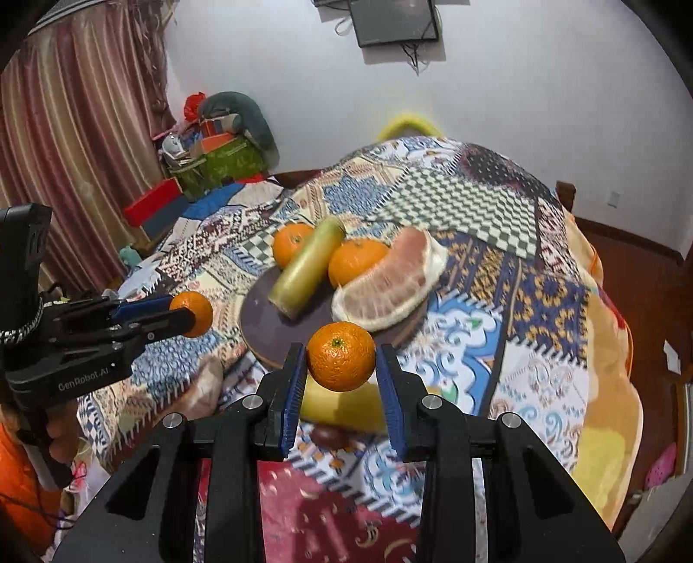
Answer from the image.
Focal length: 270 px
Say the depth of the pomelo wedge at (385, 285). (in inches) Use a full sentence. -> The pomelo wedge at (385, 285) appears at a camera distance of 9.0 in.
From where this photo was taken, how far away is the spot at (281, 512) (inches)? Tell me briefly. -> The spot at (281, 512) is at a depth of 5.1 in.
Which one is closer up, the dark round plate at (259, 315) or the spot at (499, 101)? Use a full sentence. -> In this photo, of the dark round plate at (259, 315) and the spot at (499, 101), the one closer to the camera is the dark round plate at (259, 315).
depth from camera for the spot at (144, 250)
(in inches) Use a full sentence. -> The estimated depth of the spot at (144, 250) from the camera is 37.0 in.
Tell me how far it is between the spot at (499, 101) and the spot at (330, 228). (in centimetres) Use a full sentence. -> A straight line from the spot at (499, 101) to the spot at (330, 228) would be 128.6 cm long.
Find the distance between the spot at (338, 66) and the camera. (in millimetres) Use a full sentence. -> The camera is separated from the spot at (338, 66) by 1068 mm.
